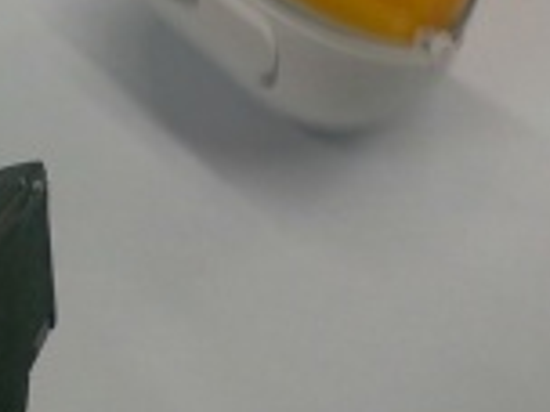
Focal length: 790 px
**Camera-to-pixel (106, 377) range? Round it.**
22 cm

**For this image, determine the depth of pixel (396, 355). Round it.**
23 cm

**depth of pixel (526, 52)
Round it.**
29 cm

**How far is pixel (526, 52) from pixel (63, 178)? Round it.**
17 cm

